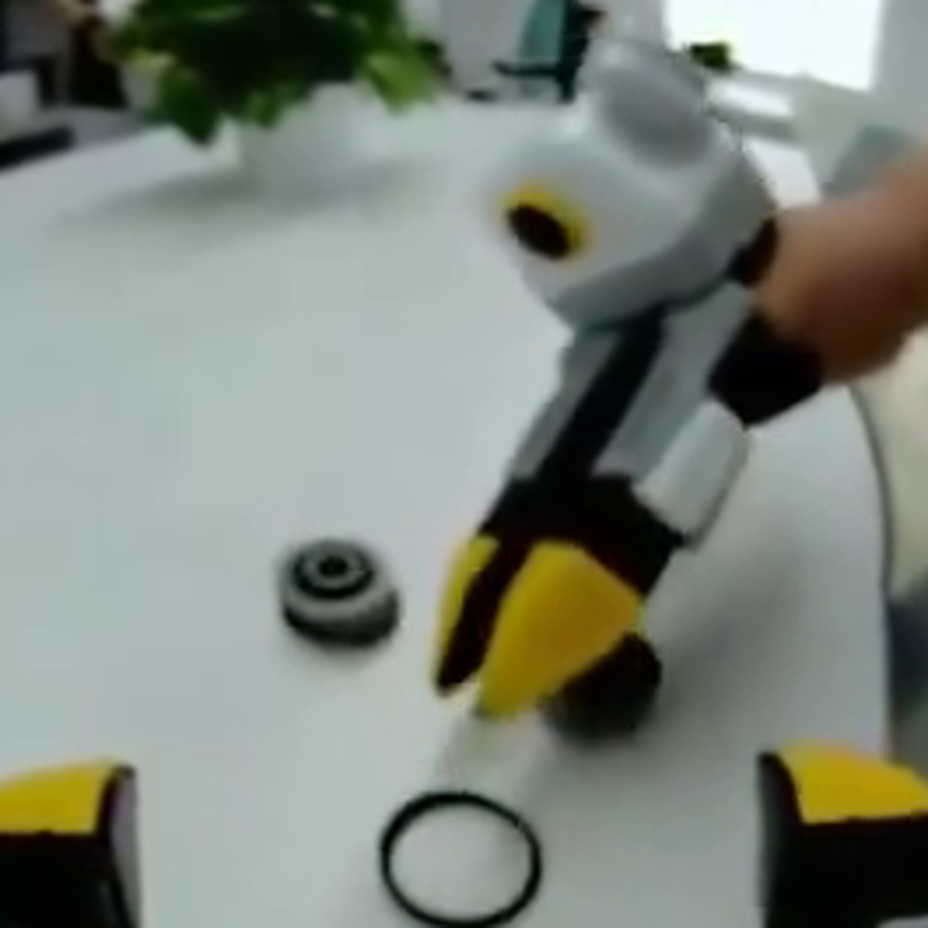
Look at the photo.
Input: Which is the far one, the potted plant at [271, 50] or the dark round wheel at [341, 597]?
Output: potted plant
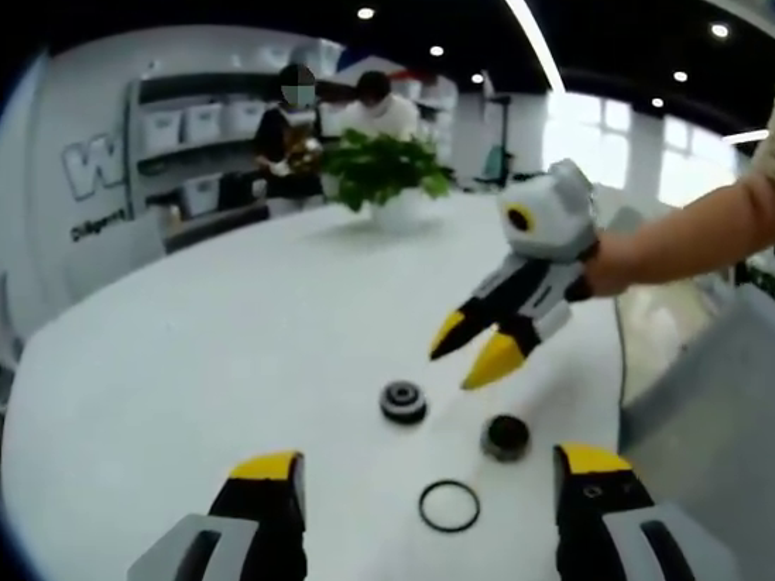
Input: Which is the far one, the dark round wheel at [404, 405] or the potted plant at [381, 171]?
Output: potted plant
